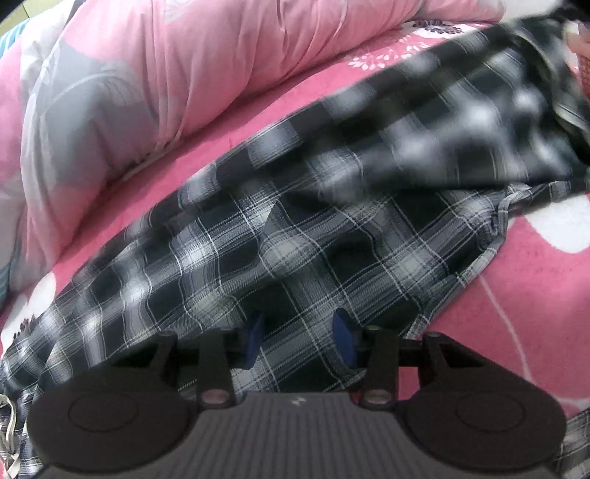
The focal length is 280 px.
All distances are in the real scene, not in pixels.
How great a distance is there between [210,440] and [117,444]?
0.021 meters

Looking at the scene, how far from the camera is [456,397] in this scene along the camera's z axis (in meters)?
0.053

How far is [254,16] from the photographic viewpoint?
0.229 m

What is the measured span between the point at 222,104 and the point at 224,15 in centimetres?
11.6

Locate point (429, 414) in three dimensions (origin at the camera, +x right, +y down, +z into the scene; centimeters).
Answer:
(3.0, 3.8, 4.9)

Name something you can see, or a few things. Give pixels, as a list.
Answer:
- rolled pink quilt (155, 74)
- bright pink flowered bedsheet (535, 295)

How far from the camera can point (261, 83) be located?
12.23 inches

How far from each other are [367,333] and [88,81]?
1.163 feet

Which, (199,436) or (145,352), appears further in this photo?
(145,352)

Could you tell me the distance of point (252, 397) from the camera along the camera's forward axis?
0.198 ft

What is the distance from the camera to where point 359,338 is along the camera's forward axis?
0.330ft

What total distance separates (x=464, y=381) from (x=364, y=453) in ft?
0.119

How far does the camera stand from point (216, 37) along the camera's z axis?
0.223m

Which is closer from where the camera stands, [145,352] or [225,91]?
[145,352]

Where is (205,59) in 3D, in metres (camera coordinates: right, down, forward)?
(-0.100, -0.204, 0.236)

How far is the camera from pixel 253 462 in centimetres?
4.0

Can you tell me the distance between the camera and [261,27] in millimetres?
243
